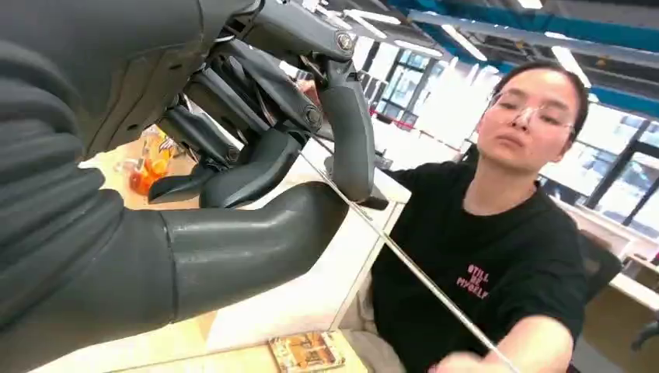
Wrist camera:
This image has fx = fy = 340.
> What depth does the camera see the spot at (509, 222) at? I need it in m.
0.624 meters
